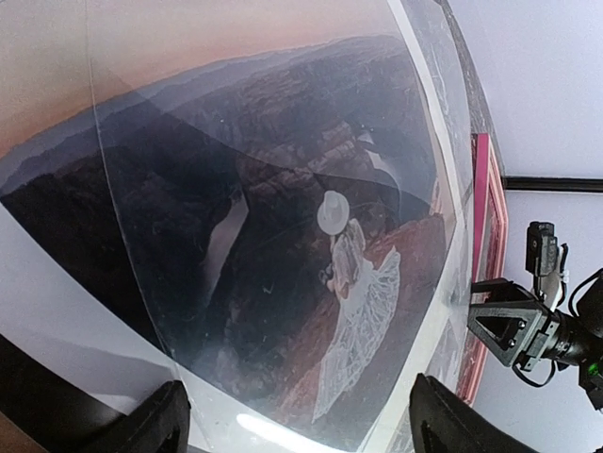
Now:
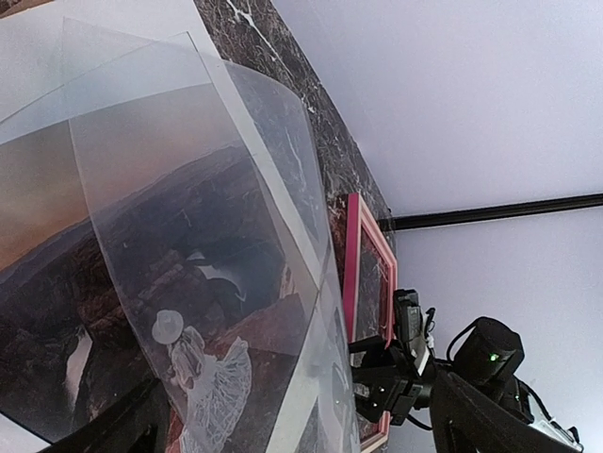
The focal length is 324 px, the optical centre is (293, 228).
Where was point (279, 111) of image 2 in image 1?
[426, 26]
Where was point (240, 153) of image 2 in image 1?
[401, 46]
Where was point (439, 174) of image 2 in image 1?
[558, 132]
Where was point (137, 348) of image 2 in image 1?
[298, 232]
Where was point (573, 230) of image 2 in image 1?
out of view
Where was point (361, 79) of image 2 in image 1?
[492, 16]
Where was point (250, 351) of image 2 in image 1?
[400, 266]
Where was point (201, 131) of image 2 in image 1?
[367, 14]
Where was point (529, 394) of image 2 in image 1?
out of view
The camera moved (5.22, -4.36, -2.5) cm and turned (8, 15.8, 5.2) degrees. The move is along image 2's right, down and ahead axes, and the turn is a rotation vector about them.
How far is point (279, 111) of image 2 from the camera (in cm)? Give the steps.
In image 1: (426, 26)
Lens distortion: too large to triangulate
Depth ~ 34.3 cm
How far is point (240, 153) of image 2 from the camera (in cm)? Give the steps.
In image 1: (401, 46)
Lens distortion: too large to triangulate
Depth ~ 26.3 cm
